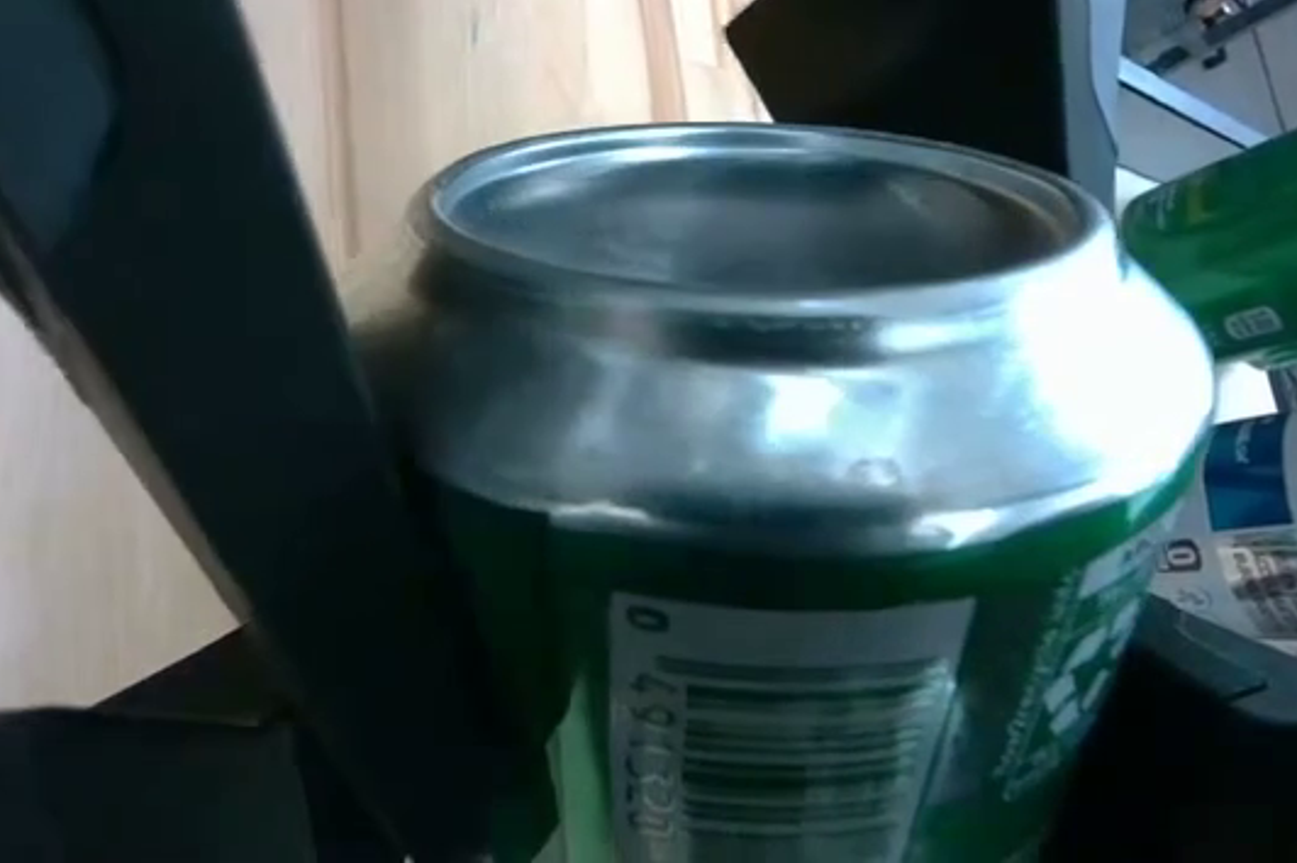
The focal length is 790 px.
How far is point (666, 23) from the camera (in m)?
0.39
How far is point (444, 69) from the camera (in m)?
0.31
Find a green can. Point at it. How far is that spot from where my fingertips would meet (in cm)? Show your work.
Where the fingertips would meet: pixel (720, 551), depth ≈ 10.9 cm
Green can: pixel (817, 474), depth ≈ 5.1 cm
Ahead = object depth - fingertip depth = 5.1 - 10.9 = -5.8 cm
Right of the fingertips ≈ 0.1 cm
Down from the fingertips ≈ -1.5 cm
Total distance = sqrt(ahead^2 + right^2 + down^2) = sqrt((-5.8)^2 + 0.1^2 + (-1.5)^2) = 6.0 cm
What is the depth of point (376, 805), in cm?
6.2
